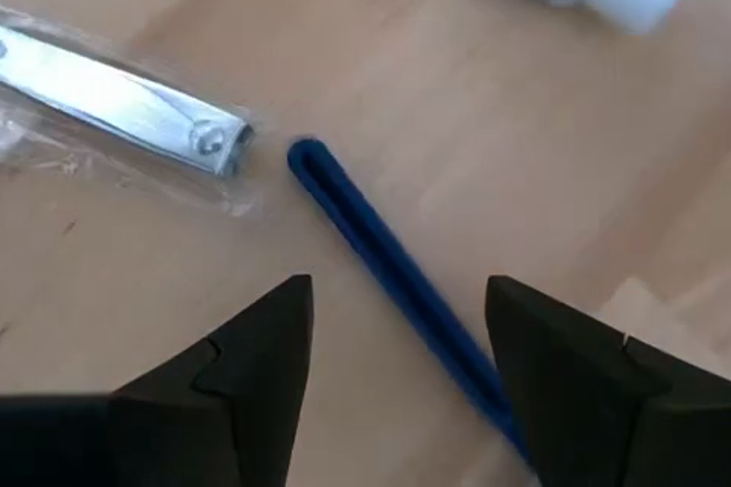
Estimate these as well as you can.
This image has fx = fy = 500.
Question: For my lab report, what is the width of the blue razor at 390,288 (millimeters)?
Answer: 10 mm

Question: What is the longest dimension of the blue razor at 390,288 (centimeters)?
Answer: 8.2 cm

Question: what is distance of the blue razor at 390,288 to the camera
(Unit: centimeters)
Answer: 12.3 cm

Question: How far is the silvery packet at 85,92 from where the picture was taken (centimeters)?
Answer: 11.4 cm

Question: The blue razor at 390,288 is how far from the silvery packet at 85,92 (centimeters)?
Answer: 8.5 cm

